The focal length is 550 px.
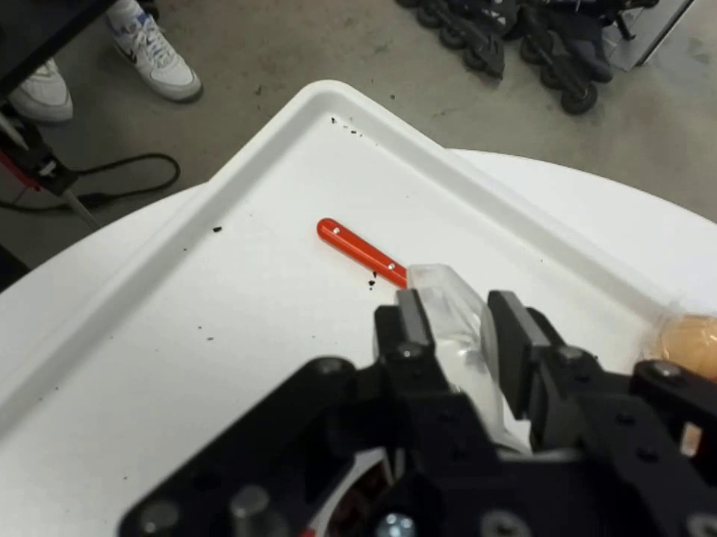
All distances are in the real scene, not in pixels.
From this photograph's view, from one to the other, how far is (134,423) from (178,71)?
3.467 feet

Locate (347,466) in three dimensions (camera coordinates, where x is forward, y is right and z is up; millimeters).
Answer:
(123, -2, -45)

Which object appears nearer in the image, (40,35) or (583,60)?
(40,35)

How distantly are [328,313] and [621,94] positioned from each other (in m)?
1.354

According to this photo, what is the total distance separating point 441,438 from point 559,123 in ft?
4.703

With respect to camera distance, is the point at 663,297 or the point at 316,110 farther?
the point at 316,110

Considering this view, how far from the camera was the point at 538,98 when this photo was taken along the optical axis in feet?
4.608

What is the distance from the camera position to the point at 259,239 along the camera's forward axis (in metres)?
0.419

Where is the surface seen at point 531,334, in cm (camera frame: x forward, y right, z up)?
(13.9, 4.4, -1.7)

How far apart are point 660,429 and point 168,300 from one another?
356 millimetres

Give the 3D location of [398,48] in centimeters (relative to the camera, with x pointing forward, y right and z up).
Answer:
(141.3, 10.2, 56.7)

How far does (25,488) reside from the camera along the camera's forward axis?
0.346 m

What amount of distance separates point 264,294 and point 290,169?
0.109 meters

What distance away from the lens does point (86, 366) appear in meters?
0.376

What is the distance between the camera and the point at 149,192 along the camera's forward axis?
119.8cm

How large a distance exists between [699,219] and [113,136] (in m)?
1.165

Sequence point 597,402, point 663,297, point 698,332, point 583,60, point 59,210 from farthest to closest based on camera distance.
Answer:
1. point 583,60
2. point 59,210
3. point 663,297
4. point 698,332
5. point 597,402

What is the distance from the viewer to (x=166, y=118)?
1260 millimetres

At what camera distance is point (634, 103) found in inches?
56.58

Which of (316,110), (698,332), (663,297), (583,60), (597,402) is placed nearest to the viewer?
(597,402)

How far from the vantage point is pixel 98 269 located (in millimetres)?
403

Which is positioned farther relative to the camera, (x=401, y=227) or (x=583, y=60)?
(x=583, y=60)

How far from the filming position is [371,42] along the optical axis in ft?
4.630
